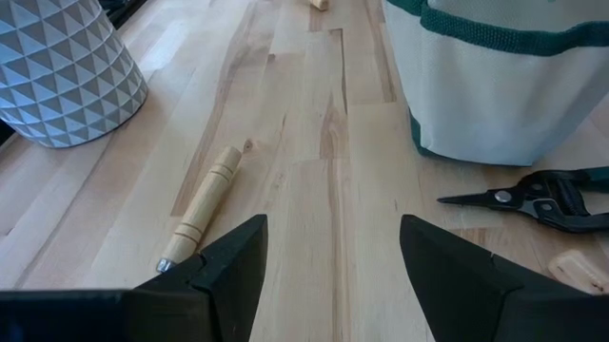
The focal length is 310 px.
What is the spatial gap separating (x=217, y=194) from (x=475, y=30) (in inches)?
6.90

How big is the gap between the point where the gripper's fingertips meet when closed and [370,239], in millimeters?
85

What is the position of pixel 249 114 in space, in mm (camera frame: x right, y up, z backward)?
(-54, 55, -289)

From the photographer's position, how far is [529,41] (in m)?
0.122

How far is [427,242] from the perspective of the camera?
8.6cm

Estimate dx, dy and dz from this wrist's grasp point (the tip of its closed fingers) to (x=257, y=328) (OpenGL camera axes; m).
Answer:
(-0.037, -0.064, -0.055)

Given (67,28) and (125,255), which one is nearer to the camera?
(125,255)

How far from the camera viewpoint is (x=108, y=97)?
28.9cm

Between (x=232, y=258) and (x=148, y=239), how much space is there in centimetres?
17.0

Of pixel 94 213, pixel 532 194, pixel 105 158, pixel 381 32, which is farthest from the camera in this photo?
pixel 381 32

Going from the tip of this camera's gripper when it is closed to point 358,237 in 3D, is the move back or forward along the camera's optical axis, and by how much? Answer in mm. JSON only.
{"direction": "forward", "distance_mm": 80}

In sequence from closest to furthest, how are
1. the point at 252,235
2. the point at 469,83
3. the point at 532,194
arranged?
the point at 252,235, the point at 469,83, the point at 532,194

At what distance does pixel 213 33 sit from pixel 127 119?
0.611 feet

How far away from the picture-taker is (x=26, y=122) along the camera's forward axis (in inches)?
10.68

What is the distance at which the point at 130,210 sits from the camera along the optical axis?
0.765 feet

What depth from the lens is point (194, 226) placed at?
7.75 inches

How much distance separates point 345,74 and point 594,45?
0.688 feet

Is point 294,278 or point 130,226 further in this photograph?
point 130,226

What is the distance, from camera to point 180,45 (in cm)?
41.7

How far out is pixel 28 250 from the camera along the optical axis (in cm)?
22.2

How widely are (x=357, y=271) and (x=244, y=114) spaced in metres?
0.183

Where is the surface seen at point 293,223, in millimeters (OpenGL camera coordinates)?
(-9, -33, -203)

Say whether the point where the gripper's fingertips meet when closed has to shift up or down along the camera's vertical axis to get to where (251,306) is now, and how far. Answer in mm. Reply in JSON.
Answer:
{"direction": "down", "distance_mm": 18}

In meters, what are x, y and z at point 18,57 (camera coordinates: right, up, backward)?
(-0.222, 0.089, -0.235)

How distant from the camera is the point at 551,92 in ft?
0.435

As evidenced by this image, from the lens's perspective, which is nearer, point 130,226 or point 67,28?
point 130,226

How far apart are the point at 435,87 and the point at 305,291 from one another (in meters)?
0.130
